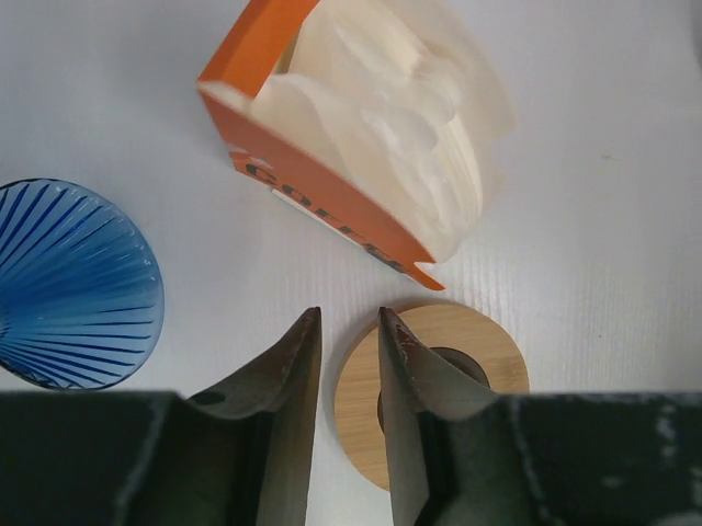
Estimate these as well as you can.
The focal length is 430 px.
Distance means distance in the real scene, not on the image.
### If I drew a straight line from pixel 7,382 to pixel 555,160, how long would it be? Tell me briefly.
Best guess: 332 millimeters.

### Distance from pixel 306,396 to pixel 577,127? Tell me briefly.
roughly 241 millimeters

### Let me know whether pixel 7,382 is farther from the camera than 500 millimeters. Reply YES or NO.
NO.

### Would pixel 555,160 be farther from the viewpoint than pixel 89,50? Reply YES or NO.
YES.

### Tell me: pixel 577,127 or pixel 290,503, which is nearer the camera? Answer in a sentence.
Pixel 290,503 sits closer.

